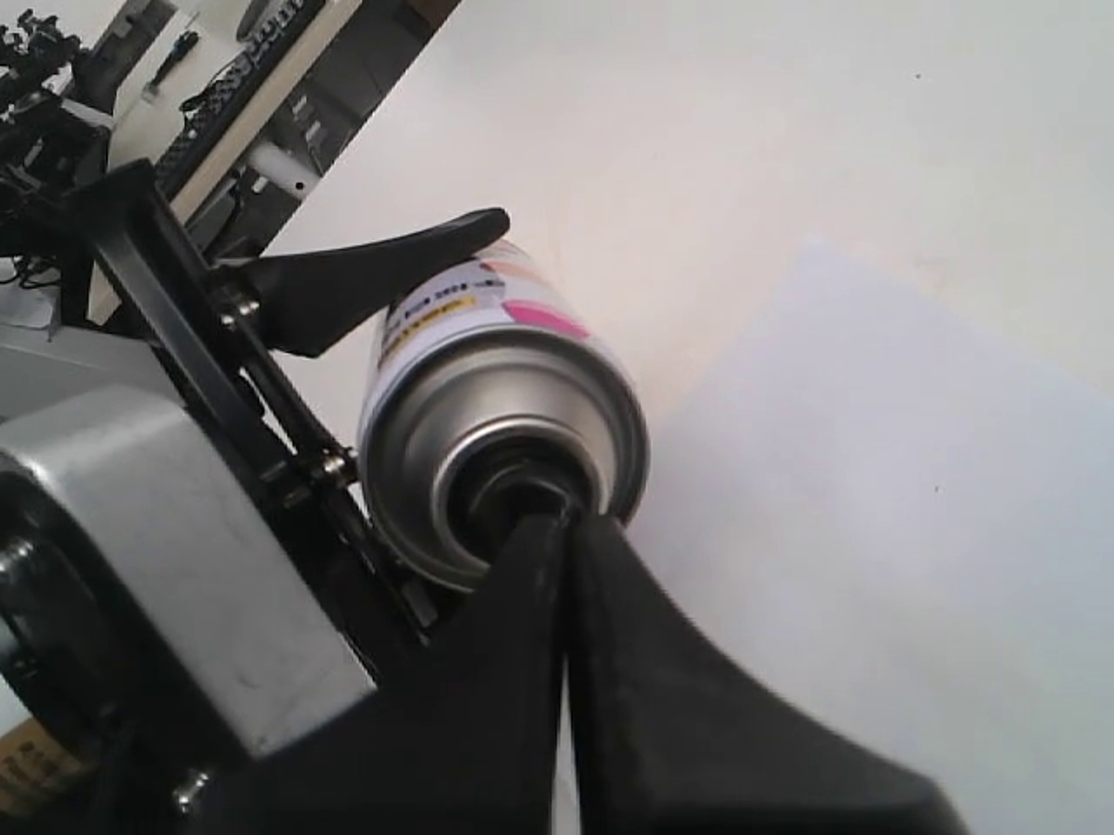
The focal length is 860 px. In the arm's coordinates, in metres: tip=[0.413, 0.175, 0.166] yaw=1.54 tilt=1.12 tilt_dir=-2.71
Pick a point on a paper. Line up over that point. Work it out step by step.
Paper: pixel (876, 514)
Where the gripper would land: (1014, 794)
Offset right in the image ≈ -0.023 m
Offset up in the image ≈ 0.094 m
Image right, in the arm's axes = (cos(yaw), sin(yaw)) = (cos(1.54), sin(1.54)) = (0.031, 1.000)
Image up, in the arm's axes = (-sin(yaw), cos(yaw)) = (-1.000, 0.031)
Move = offset right * image right + offset up * image up = -0.023 * (0.031, 1.000) + 0.094 * (-1.000, 0.031) = (-0.095, -0.020) m
New position = tip + move = (0.413, 0.175) + (-0.095, -0.020) = (0.318, 0.155) m
Length of the move = sqrt((-0.095)^2 + (-0.020)^2) = 0.097 m
Lined up before moving (within 0.02 m)? 0.097 >= 0.02, so no
